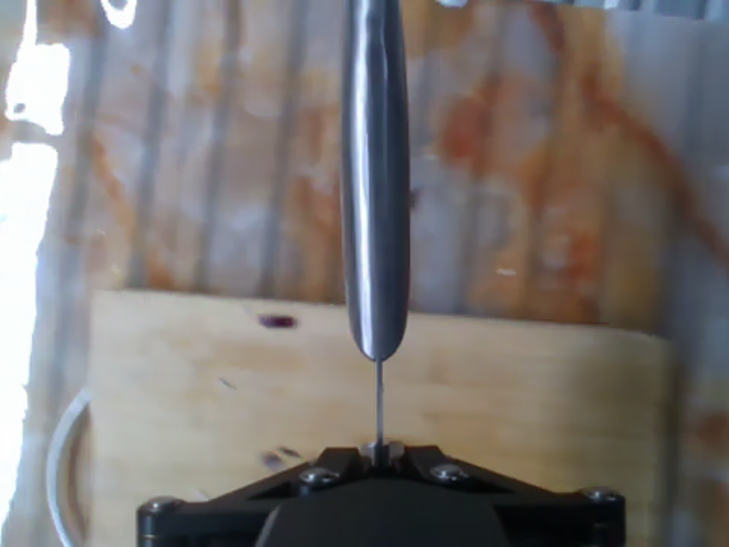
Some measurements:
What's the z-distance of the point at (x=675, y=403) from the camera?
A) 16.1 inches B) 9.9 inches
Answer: A) 16.1 inches
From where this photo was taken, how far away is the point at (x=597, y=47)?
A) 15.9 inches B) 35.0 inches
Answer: A) 15.9 inches
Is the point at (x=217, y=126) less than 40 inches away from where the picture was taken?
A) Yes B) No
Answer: A) Yes
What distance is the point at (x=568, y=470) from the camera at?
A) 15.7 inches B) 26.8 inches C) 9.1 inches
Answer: A) 15.7 inches
